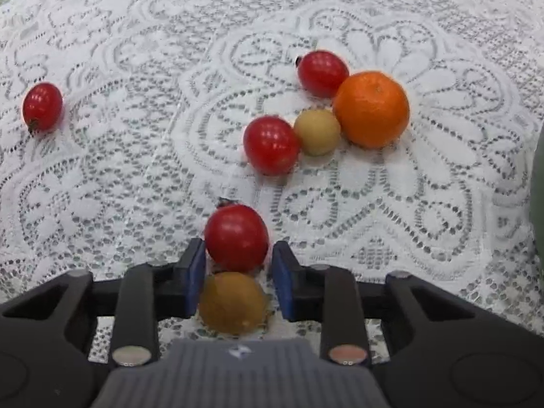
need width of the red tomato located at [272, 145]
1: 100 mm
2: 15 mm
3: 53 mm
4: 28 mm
4
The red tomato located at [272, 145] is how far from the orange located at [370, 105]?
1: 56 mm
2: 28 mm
1
